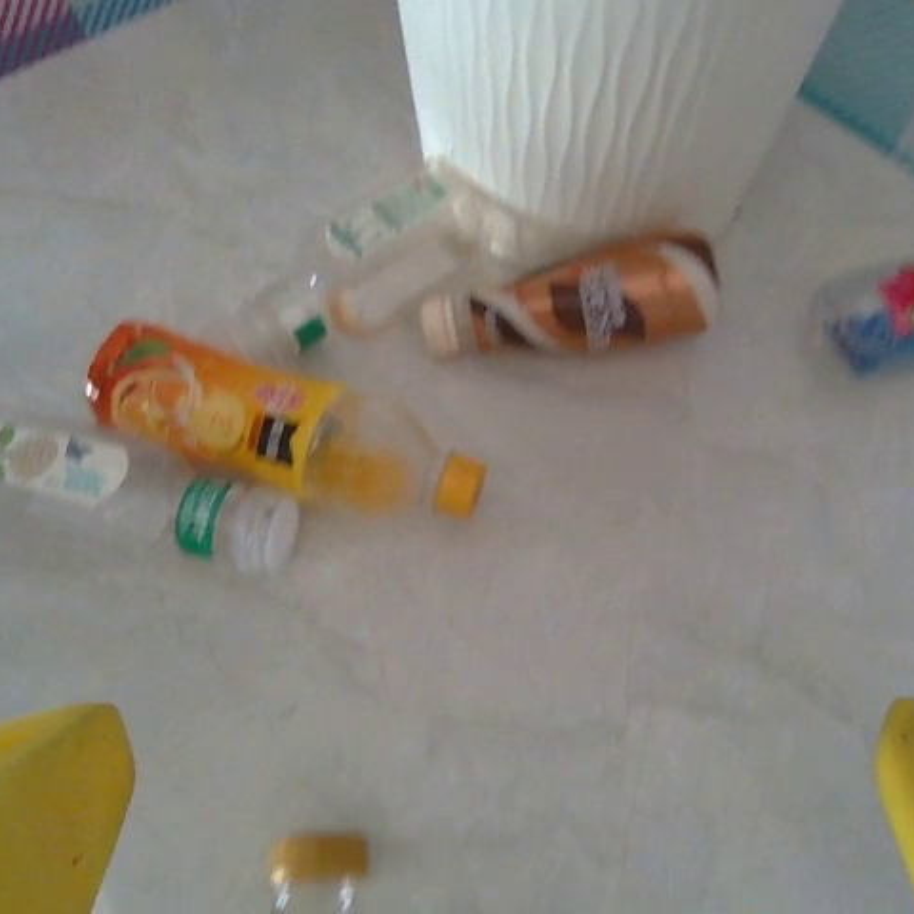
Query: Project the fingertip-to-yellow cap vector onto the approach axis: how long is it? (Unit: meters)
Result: Around 0.130m
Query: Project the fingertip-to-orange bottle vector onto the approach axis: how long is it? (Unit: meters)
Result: Around 0.262m
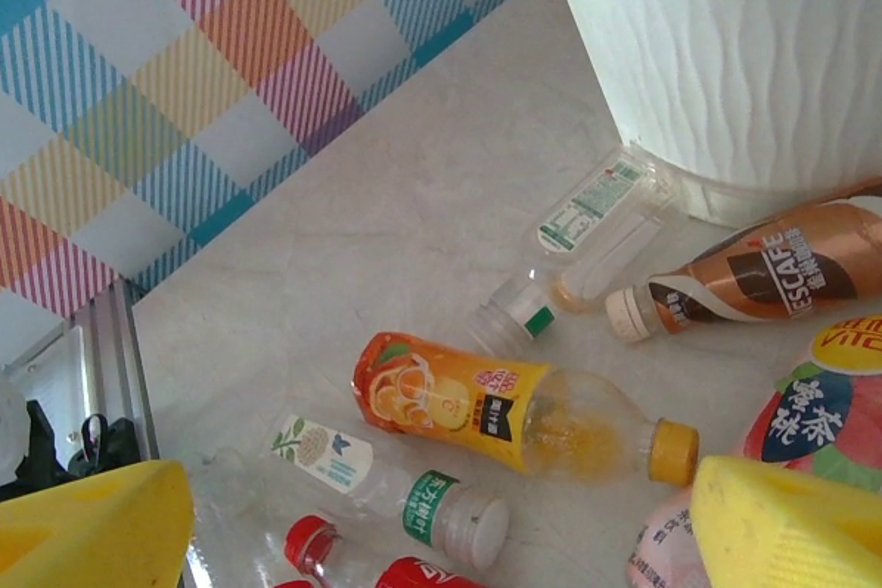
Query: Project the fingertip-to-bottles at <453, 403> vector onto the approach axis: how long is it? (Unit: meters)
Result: Around 0.196m
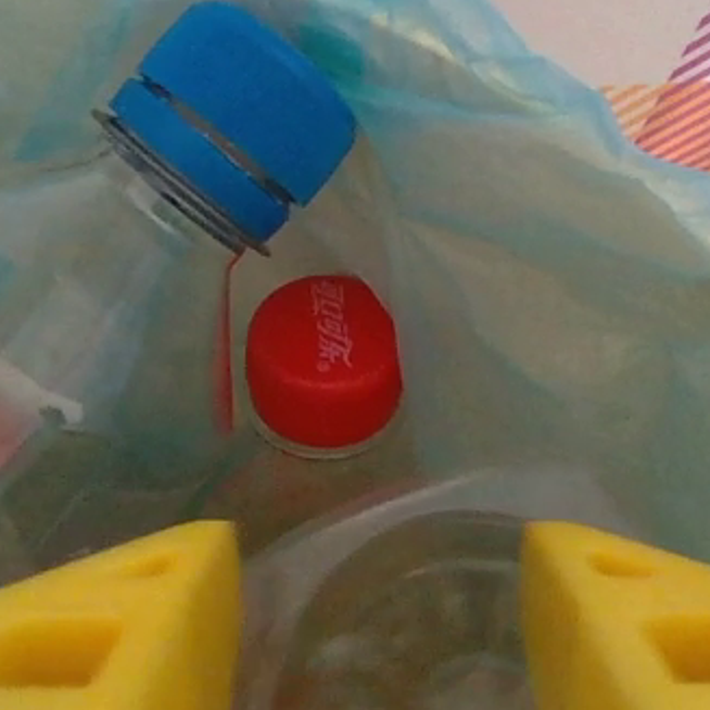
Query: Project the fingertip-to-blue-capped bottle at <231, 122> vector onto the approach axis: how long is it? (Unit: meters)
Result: Around 0.035m
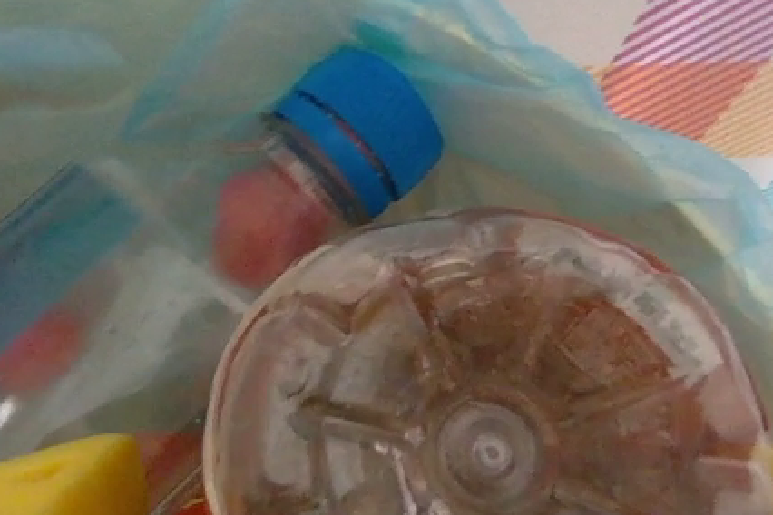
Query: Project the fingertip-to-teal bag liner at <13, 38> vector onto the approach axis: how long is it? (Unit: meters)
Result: Around 0.081m
